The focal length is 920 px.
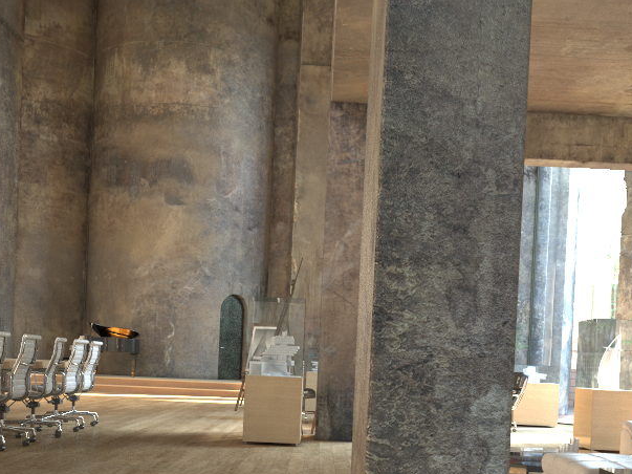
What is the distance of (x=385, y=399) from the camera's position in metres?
2.79

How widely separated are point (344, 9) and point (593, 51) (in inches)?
94.7

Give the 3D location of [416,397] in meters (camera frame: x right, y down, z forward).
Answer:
(0.31, 0.49, 2.79)

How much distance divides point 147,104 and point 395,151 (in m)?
22.5

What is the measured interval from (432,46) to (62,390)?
804 centimetres

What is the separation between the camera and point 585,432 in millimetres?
10521

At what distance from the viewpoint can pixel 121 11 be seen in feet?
83.6

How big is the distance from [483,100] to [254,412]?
7.00 metres

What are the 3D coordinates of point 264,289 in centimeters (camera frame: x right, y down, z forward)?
(-142, 148, 2570)

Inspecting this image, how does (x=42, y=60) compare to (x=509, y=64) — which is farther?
(x=42, y=60)

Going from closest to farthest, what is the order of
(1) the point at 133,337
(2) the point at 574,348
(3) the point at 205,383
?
(3) the point at 205,383 → (1) the point at 133,337 → (2) the point at 574,348

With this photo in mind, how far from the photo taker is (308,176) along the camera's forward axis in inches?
701

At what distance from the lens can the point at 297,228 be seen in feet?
58.0

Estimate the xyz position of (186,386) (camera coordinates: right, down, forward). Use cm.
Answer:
(-306, 350, 2150)

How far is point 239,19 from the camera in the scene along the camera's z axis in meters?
25.5

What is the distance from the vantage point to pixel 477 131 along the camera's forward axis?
290cm

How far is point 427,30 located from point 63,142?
23680mm

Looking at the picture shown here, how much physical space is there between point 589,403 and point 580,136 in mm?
3057

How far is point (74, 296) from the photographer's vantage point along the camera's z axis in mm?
25408

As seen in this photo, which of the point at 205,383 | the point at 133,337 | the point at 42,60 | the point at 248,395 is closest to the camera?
the point at 248,395

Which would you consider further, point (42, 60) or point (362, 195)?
point (42, 60)

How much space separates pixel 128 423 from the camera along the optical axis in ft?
38.4

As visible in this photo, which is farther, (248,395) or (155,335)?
(155,335)
